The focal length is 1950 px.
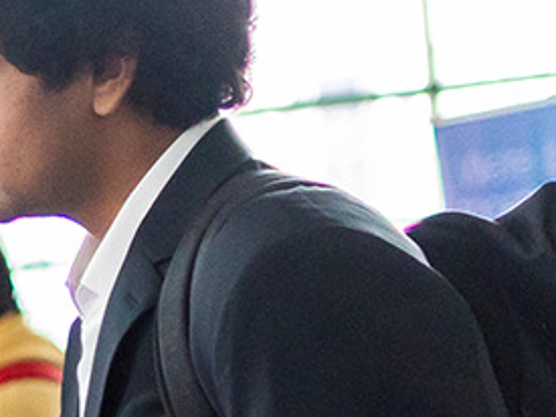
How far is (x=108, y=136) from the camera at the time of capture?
1294 millimetres

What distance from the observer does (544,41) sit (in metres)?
8.16

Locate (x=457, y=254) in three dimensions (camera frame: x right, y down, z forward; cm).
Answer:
(10, 3, 120)

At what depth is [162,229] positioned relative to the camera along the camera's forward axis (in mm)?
1218

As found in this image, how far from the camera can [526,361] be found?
1.16 m

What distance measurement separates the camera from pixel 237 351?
107 centimetres

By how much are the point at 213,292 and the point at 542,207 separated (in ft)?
0.83

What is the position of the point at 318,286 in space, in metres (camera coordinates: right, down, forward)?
(0.02, 0.04, 1.05)

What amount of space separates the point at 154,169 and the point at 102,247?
2.5 inches

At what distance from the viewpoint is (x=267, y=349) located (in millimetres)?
1055

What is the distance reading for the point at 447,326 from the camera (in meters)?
1.07

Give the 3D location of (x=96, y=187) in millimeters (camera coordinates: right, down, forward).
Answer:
(-121, -14, 1309)

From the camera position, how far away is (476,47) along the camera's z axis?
813 cm

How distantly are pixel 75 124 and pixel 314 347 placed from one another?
313 mm

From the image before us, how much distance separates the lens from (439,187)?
4.10 m
